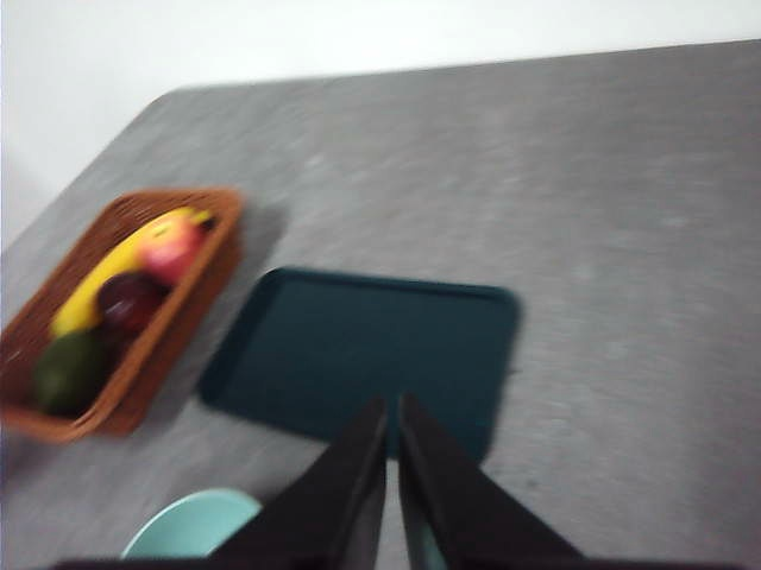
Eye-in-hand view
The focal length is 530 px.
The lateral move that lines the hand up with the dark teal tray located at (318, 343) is 6.5 centimetres left.
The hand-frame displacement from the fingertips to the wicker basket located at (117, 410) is 22.9 centimetres left, 19.1 centimetres down and 27.9 centimetres forward.
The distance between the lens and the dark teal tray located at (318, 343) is 48.1 centimetres.
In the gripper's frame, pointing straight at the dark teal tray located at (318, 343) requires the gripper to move down.
